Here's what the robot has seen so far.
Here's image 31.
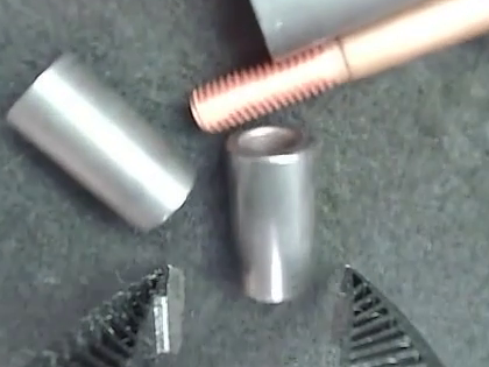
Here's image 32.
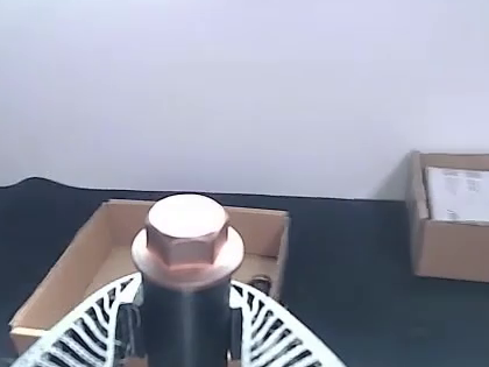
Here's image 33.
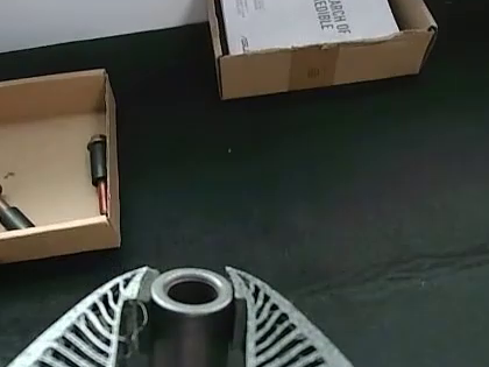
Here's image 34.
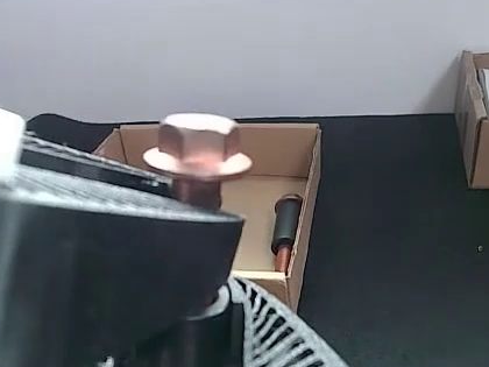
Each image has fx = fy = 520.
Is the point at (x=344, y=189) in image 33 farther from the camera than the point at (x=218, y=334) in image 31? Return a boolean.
true
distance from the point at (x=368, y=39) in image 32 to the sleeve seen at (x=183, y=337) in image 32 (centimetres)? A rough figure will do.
approximately 38 cm
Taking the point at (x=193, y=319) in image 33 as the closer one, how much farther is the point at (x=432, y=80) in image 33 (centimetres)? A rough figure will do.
approximately 39 cm
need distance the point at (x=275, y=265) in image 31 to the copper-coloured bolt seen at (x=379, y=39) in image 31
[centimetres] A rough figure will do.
approximately 5 cm
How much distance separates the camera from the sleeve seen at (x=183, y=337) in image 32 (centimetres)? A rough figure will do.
approximately 11 cm
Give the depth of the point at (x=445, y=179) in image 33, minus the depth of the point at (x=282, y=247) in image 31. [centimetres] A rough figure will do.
33 cm
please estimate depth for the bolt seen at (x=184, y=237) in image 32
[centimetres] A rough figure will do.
approximately 10 cm
